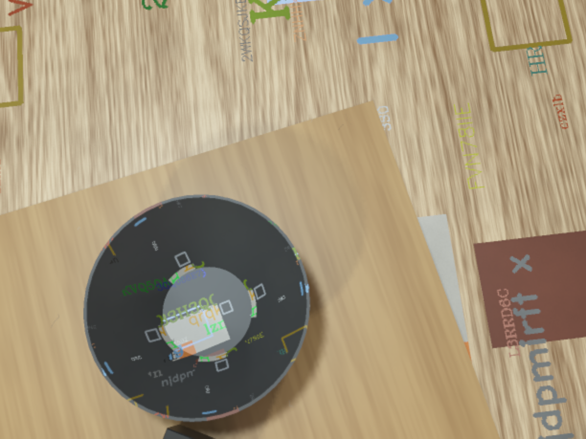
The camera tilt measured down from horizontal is 77°.
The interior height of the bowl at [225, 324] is 4cm.
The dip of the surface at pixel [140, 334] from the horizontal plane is 49°.
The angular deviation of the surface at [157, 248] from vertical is 40°.
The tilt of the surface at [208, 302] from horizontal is 0°.
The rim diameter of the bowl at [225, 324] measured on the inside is 12cm.
